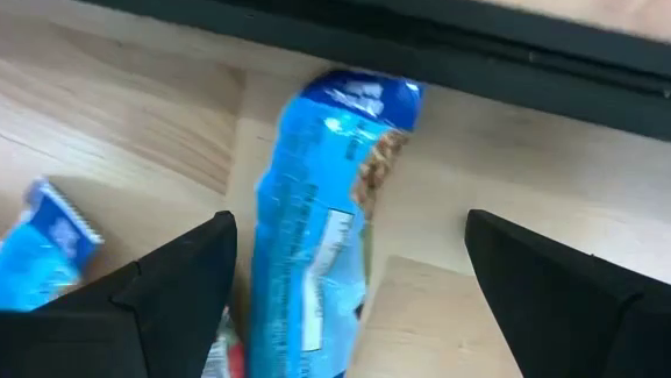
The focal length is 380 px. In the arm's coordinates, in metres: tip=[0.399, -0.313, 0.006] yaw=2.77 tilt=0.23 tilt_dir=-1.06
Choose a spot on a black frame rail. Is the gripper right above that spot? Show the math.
Black frame rail: at (592, 75)
Going straight down, the gripper lands at: (362, 230)
Gap right in the image ≈ 0.054 m
Gap up in the image ≈ 0.044 m
Image right, in the arm's axes = (cos(yaw), sin(yaw)) = (cos(2.77), sin(2.77)) = (-0.932, 0.363)
Image up, in the arm's axes = (-sin(yaw), cos(yaw)) = (-0.363, -0.932)
Move = gap right * image right + gap up * image up = 0.054 * (-0.932, 0.363) + 0.044 * (-0.363, -0.932) = (-0.066, -0.021) m
New position = tip + move = (0.399, -0.313) + (-0.066, -0.021) = (0.333, -0.334) m
Distance to move = sqrt((-0.066)^2 + (-0.021)^2) = 0.069 m
Lined up (within 0.02 m)? 0.069 >= 0.02, so no
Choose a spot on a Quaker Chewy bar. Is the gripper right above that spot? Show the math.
Quaker Chewy bar: at (50, 243)
Going straight down, the gripper lands at: (362, 230)
Gap right in the image ≈ -0.091 m
Gap up in the image ≈ -0.006 m
Image right, in the arm's axes = (cos(yaw), sin(yaw)) = (cos(2.77), sin(2.77)) = (-0.932, 0.363)
Image up, in the arm's axes = (-sin(yaw), cos(yaw)) = (-0.363, -0.932)
Move = gap right * image right + gap up * image up = -0.091 * (-0.932, 0.363) + (-0.006) * (-0.363, -0.932) = (0.087, -0.027) m
New position = tip + move = (0.399, -0.313) + (0.087, -0.027) = (0.486, -0.340) m
Distance to move = sqrt(0.087^2 + (-0.027)^2) = 0.091 m
Lined up (within 0.02 m)? 0.091 >= 0.02, so no
